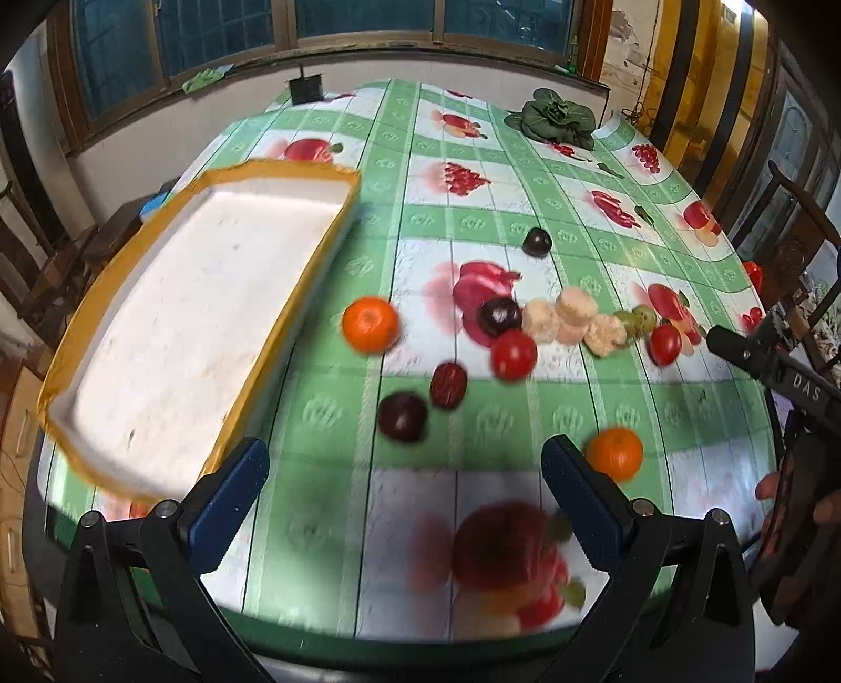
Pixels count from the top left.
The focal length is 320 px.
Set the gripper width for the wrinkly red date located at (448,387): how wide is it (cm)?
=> About 2.0cm across.
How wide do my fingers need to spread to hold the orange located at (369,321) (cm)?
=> Around 3.4cm, I'd say.
